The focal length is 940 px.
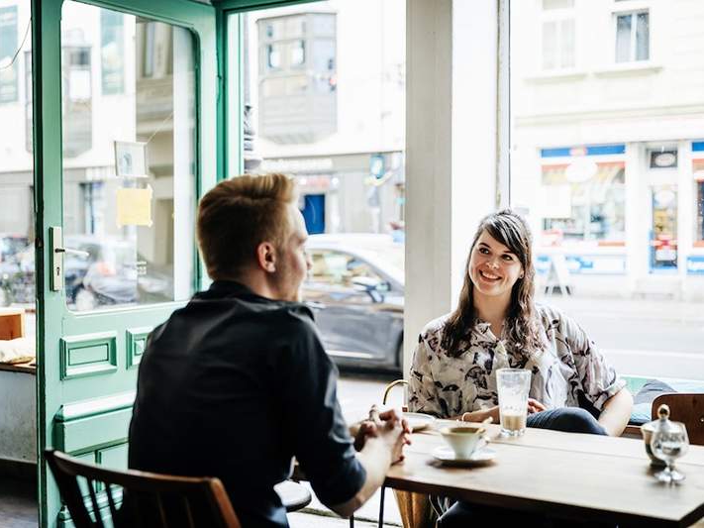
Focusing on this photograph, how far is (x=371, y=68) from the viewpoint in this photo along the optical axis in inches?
383

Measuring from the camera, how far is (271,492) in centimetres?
159

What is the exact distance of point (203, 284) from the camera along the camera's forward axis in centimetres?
426

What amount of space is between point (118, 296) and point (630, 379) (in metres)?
2.15

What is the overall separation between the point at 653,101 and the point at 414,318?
134cm

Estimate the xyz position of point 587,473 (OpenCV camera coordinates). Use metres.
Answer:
(0.46, 0.40, 1.82)

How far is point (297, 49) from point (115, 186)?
687 cm

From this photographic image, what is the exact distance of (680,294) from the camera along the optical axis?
4.01 m

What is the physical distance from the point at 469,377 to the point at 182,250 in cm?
195

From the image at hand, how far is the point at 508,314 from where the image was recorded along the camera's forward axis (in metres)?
2.75

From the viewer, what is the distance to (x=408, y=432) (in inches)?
77.5

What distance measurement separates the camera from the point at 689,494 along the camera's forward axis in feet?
5.43

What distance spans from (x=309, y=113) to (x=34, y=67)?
7520 millimetres

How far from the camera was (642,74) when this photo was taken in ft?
12.8

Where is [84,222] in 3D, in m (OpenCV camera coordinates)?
(-1.09, -0.17, 3.85)

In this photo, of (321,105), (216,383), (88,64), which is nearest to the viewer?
(216,383)

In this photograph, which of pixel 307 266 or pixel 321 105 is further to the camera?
pixel 321 105

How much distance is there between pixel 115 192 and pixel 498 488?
2.69 m

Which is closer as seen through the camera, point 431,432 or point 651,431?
point 651,431

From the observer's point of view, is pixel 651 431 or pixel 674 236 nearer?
pixel 651 431

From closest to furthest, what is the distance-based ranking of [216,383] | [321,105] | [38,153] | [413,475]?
1. [216,383]
2. [413,475]
3. [38,153]
4. [321,105]

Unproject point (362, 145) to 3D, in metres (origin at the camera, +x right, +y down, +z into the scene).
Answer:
(0.12, -1.27, 10.10)

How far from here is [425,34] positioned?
3.74m
